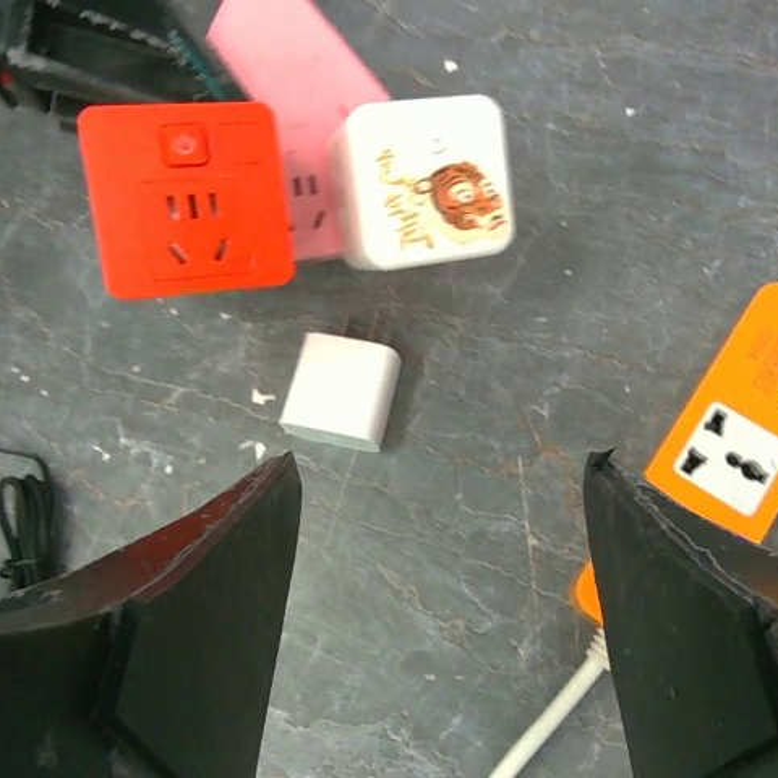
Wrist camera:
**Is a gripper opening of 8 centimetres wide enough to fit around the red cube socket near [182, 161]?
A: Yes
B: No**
A

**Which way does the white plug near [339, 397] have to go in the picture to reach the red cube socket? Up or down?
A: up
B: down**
A

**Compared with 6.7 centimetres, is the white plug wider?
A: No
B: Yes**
A

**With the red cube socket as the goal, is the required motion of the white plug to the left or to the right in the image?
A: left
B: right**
A

